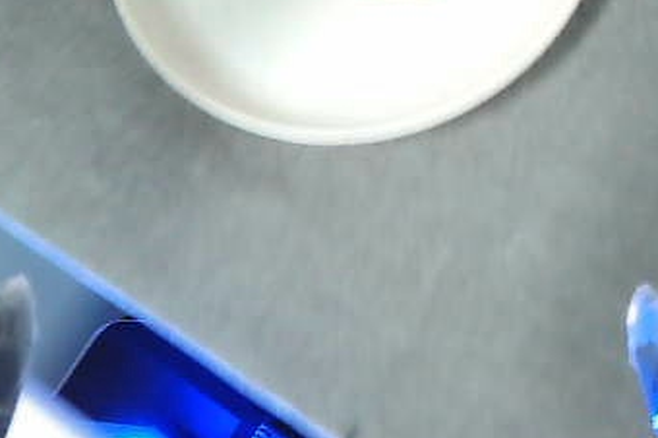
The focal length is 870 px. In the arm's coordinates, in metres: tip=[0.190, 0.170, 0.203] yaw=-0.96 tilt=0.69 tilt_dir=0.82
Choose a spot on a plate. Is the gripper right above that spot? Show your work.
Plate: at (295, 53)
Spot straight below the gripper: (422, 374)
Offset right in the image ~ -0.049 m
Offset up in the image ~ 0.125 m
Image right, in the arm's axes = (cos(yaw), sin(yaw)) = (cos(-0.96), sin(-0.96)) = (0.574, -0.819)
Image up, in the arm's axes = (-sin(yaw), cos(yaw)) = (0.819, 0.574)
Move = offset right * image right + offset up * image up = -0.049 * (0.574, -0.819) + 0.125 * (0.819, 0.574) = (0.074, 0.112) m
Goal = tip + move = (0.190, 0.170) + (0.074, 0.112) = (0.264, 0.282) m
Distance to move = sqrt(0.074**2 + 0.112**2) = 0.134 m
Lined up (within 0.02 m)? 0.134 >= 0.02, so no
